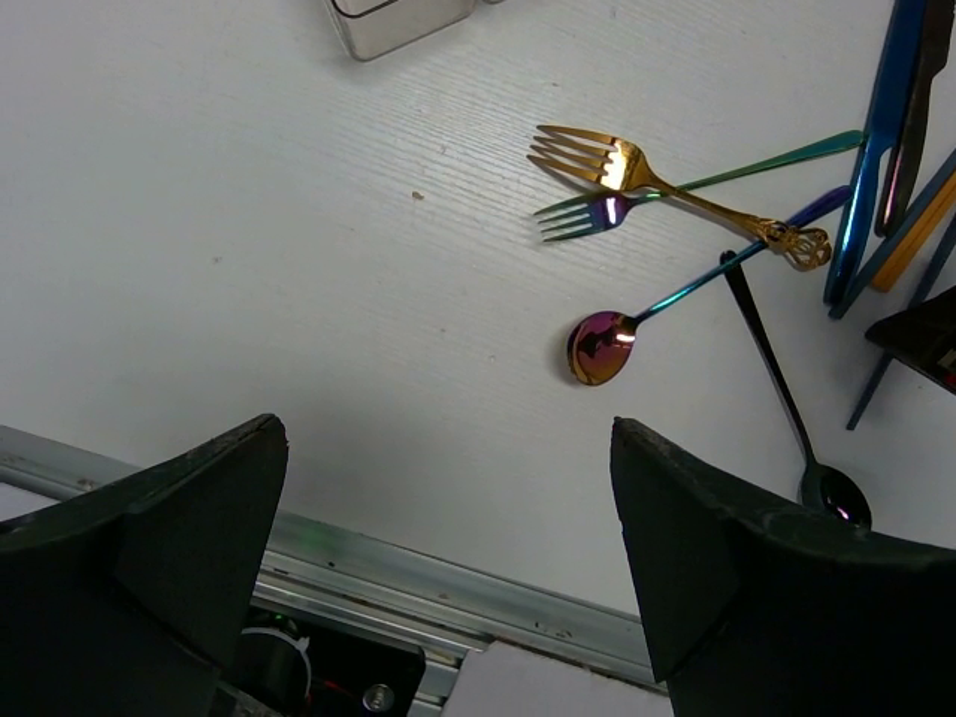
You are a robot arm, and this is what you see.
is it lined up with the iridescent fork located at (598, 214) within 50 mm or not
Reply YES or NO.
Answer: NO
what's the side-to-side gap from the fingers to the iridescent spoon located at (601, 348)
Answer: 82 mm right
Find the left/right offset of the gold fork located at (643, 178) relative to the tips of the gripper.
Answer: 104 mm right
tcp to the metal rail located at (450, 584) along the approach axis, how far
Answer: 50 mm
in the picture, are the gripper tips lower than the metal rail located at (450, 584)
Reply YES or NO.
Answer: NO
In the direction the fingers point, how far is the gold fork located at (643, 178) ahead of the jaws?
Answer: 213 mm
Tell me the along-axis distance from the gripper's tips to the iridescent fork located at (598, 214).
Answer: 206 mm
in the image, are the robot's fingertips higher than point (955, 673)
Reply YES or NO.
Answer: YES
